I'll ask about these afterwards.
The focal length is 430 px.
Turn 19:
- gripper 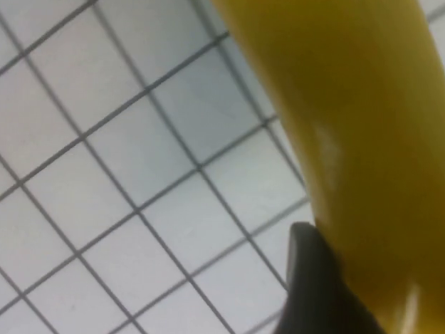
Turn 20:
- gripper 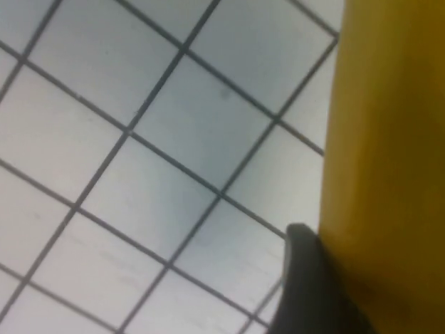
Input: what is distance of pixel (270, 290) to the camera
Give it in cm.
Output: 19.5
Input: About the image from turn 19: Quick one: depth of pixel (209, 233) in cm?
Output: 23.6
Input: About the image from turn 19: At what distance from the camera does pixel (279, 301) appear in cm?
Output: 24.2
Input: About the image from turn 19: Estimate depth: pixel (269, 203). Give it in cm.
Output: 23.2
